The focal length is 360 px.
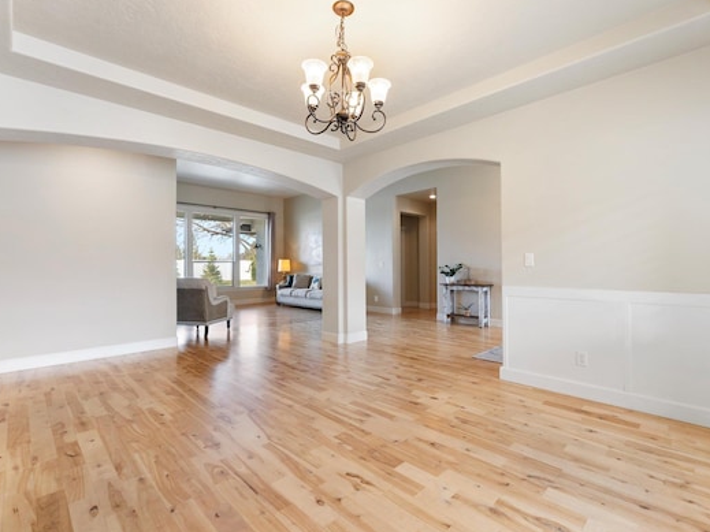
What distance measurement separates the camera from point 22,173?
4.10m

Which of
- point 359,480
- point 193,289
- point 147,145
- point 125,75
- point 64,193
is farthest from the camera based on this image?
point 193,289

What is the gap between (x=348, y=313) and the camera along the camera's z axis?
5242 millimetres

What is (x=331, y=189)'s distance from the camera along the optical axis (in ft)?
16.7

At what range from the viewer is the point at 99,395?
10.7 ft

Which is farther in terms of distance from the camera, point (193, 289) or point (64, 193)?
point (193, 289)

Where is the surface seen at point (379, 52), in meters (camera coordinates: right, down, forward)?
(0.19, -1.63, 2.72)

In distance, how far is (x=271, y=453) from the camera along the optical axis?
2.23 meters

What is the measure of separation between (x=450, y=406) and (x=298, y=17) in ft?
9.93

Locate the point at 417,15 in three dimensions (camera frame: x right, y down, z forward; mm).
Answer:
(411, -1626, 2304)

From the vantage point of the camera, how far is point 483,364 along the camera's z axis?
13.3 feet

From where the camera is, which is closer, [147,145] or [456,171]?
[147,145]

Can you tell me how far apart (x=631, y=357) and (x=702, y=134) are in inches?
66.1

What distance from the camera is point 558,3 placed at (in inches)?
86.1

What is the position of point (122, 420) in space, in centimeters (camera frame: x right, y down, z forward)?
(-172, 115, 273)

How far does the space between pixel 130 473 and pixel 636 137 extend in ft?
13.4

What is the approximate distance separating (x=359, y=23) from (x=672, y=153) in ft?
7.96

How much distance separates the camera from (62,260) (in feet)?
14.2

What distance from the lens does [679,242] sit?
2536 millimetres

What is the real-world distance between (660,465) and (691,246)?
4.92 ft

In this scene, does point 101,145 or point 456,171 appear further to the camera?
point 456,171

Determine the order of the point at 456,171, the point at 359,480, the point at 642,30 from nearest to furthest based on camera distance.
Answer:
1. the point at 359,480
2. the point at 642,30
3. the point at 456,171

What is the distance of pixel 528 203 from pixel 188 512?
335cm
